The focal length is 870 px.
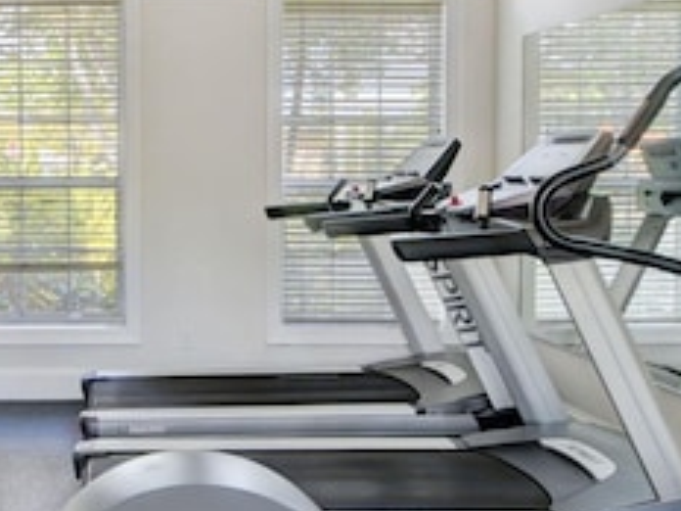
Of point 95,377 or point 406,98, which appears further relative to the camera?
point 406,98

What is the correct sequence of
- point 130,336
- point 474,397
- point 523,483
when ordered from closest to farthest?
point 523,483 < point 474,397 < point 130,336

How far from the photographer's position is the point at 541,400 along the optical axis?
3334mm

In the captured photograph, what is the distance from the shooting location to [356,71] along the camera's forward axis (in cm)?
458

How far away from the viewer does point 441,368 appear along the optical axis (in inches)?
151

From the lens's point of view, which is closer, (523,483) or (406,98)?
(523,483)

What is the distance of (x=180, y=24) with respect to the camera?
14.0 ft

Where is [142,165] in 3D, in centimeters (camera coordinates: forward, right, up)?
(432, -100, 44)

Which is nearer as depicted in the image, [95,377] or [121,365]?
[95,377]

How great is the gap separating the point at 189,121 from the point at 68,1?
87 cm

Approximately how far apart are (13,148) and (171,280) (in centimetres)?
106

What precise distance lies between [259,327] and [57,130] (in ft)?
4.74

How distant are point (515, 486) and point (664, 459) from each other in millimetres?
444

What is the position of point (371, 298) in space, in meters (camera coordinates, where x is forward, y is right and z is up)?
(4.79, 0.12, -0.20)

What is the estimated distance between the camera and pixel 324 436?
3.39 meters

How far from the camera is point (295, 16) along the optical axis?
4449 millimetres

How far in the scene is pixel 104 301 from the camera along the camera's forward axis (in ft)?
14.7

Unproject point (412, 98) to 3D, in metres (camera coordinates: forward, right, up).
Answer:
(4.68, 0.34, 0.82)

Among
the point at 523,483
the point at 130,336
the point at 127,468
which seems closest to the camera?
the point at 127,468

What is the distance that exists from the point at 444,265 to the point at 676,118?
3.21ft

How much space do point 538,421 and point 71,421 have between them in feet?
6.75

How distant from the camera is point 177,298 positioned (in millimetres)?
4472

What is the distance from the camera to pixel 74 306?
4.42m
